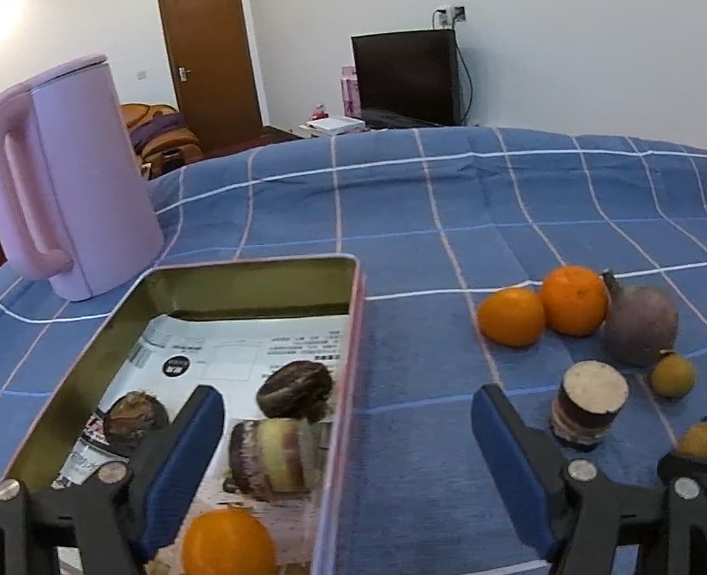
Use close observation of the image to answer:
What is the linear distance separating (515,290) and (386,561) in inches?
6.28

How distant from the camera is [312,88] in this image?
2.89 metres

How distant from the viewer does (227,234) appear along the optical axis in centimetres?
37.5

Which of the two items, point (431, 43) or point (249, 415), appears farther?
point (431, 43)

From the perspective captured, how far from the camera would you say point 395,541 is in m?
0.14

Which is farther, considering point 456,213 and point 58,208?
point 456,213

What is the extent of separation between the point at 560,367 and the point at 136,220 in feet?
1.22

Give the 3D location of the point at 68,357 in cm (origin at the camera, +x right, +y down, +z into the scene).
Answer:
(-22.0, 5.5, 24.8)

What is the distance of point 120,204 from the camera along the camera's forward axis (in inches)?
12.49

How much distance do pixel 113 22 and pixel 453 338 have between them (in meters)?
4.41

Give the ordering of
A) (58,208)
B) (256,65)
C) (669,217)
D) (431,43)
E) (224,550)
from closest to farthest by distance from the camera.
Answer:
(224,550) < (58,208) < (669,217) < (431,43) < (256,65)

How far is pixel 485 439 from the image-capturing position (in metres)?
0.10

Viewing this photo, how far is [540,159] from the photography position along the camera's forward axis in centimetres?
36.7

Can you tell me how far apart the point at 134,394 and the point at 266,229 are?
22.4 cm

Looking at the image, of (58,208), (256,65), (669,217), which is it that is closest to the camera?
(58,208)

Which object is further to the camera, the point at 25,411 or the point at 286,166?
the point at 286,166

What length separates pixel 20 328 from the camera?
27.8 cm

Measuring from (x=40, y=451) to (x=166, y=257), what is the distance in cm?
25.2

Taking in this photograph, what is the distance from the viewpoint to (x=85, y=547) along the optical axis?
0.05 m

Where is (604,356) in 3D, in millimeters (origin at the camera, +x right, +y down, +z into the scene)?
(149, 41, 200)

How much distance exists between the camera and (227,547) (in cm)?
11.2

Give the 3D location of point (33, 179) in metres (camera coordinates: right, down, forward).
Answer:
(-0.267, -0.090, 0.244)

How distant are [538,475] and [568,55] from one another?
1444 millimetres
